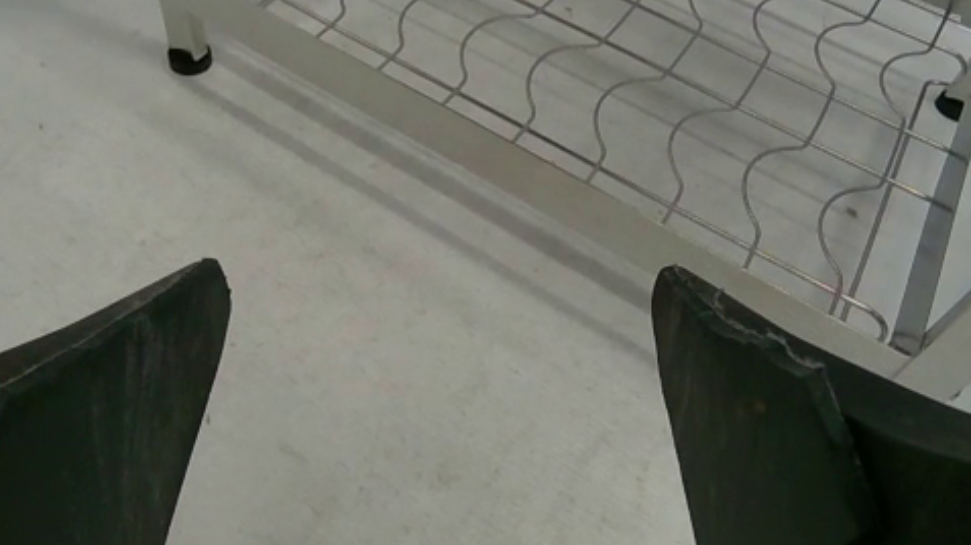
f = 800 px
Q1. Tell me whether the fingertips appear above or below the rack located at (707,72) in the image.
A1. The fingertips appear below the rack located at (707,72) in the image.

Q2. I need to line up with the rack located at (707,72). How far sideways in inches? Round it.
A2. Should be 6 inches right.

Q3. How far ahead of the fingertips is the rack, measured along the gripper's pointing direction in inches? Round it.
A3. I'd say 11 inches.

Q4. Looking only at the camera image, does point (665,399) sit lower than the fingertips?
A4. Yes.

